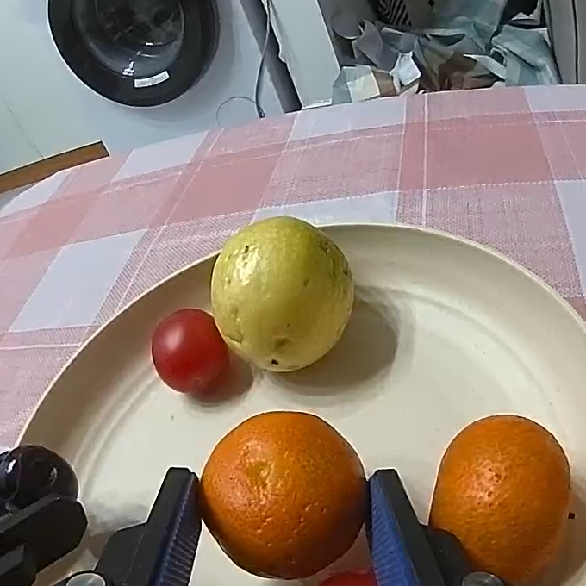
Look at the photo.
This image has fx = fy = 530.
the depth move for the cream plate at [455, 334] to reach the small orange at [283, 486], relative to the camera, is closer
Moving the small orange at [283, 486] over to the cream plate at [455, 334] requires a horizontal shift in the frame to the right.
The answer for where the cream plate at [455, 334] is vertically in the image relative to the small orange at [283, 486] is up.
